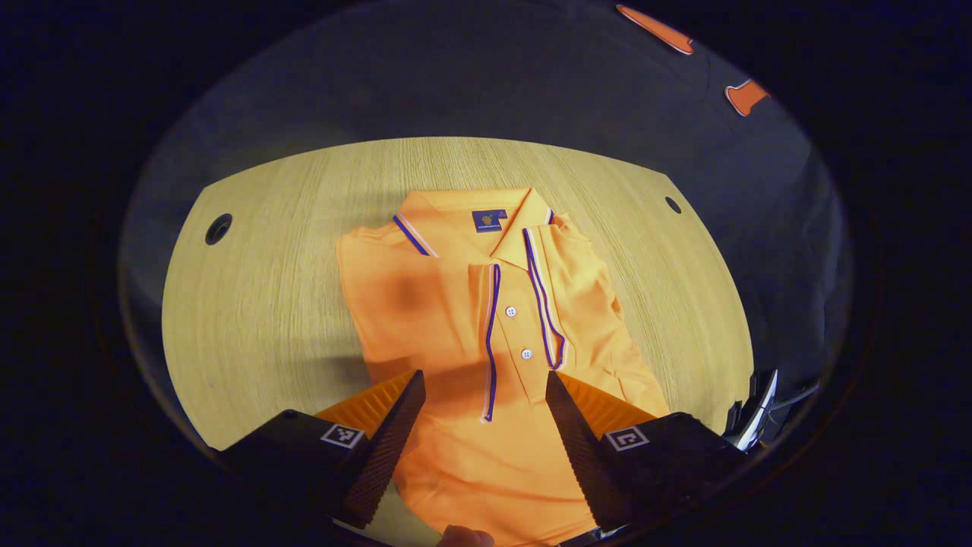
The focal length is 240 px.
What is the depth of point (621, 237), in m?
0.317
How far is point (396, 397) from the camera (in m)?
0.109
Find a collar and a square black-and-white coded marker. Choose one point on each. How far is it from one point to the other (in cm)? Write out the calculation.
Collar: at (446, 244), depth ≈ 23.3 cm
Square black-and-white coded marker: at (342, 435), depth ≈ 6.0 cm
Difference across the image ≈ 10.6 cm
Depth difference = 23.3 - 6.0 = 17.3 cm
Total distance = √(difference across the image² + depth difference²) = √(10.6² + 17.3²) = 20.3 cm
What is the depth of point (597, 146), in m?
0.387
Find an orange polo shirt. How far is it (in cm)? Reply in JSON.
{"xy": [484, 305], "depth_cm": 21.5}
